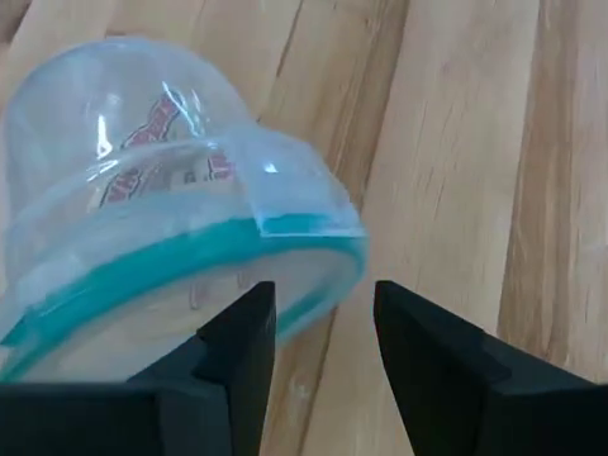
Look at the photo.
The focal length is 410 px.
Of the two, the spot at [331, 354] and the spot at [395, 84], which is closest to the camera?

The spot at [331, 354].

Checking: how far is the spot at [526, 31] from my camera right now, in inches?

8.9 inches.

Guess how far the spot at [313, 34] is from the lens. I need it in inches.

8.6 inches.

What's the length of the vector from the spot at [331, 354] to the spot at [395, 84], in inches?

5.5 inches.

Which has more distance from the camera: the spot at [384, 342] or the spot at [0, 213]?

The spot at [0, 213].

